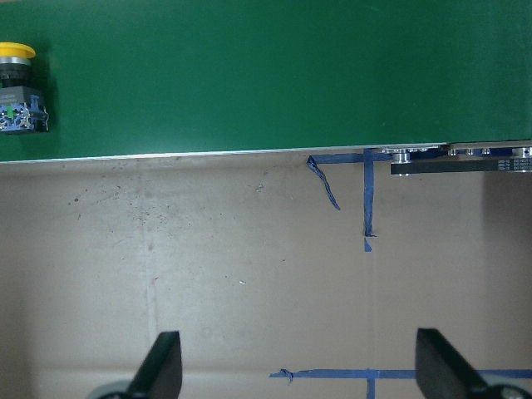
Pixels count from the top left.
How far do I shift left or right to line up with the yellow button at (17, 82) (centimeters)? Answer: Left: 23.6 centimeters.
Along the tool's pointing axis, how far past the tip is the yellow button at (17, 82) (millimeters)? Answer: 200 millimeters.
